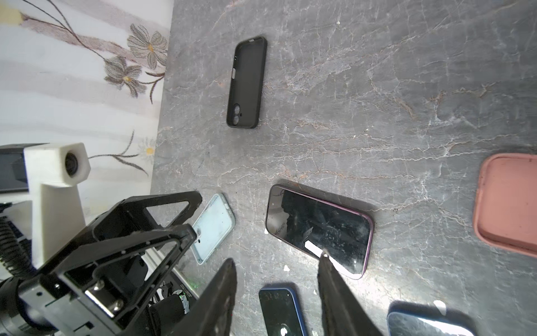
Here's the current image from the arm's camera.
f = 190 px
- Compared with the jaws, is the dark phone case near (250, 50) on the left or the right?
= left
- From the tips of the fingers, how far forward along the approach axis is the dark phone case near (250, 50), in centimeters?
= 33.3
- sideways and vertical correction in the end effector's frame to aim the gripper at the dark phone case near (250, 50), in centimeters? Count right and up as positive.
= [-4.1, 10.0]
